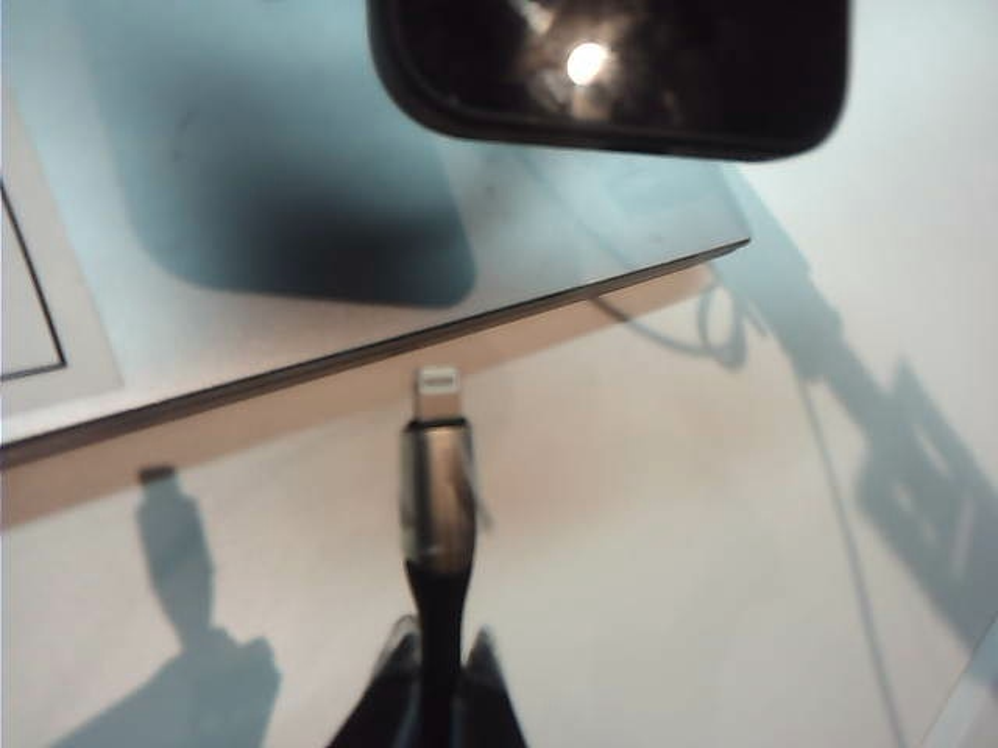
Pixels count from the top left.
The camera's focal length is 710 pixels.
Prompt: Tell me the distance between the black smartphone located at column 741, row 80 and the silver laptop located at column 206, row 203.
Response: 108mm

